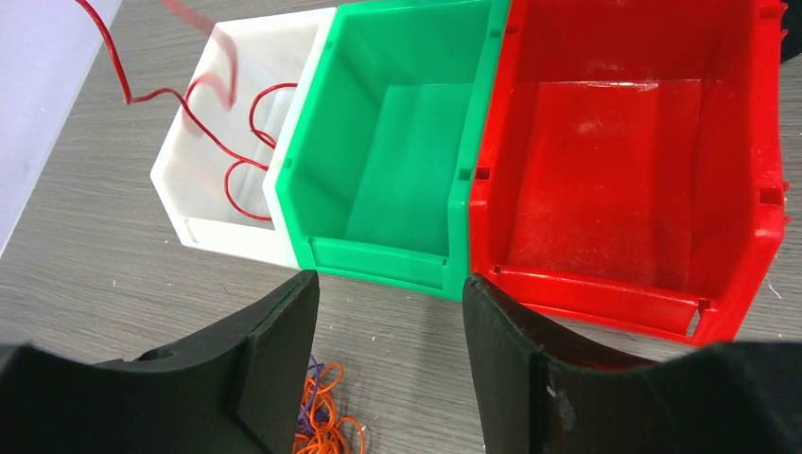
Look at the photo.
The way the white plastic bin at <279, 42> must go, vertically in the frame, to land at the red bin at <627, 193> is down.
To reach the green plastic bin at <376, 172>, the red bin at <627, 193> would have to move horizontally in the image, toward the left.
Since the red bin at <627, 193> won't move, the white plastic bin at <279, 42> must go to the right in the image to meet it.
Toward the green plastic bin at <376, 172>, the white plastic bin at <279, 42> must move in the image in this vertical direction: down.
